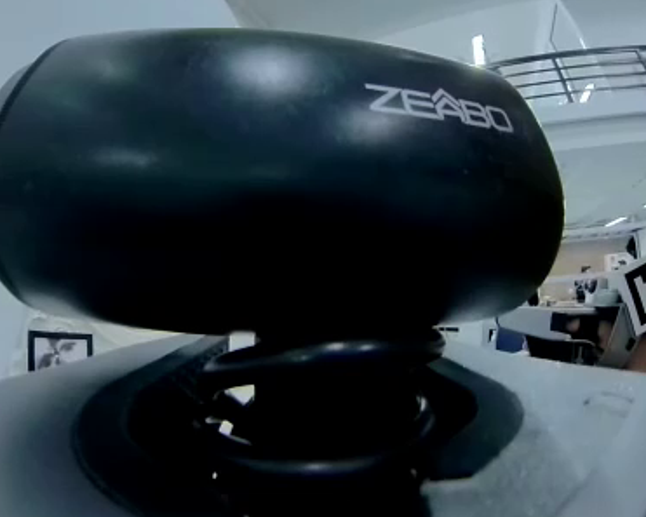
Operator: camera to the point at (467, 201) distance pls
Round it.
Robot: Around 6 centimetres.
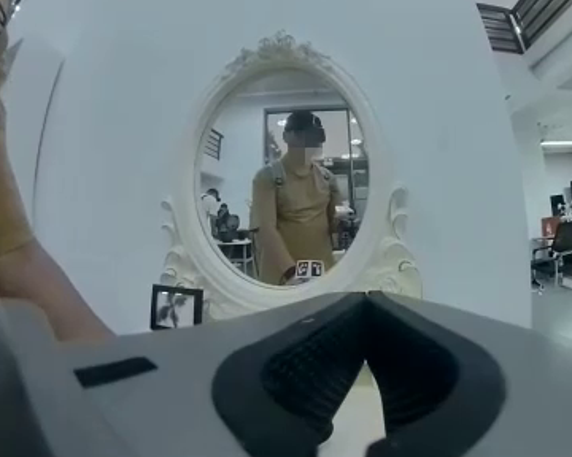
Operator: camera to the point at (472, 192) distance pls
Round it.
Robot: Around 47 centimetres.
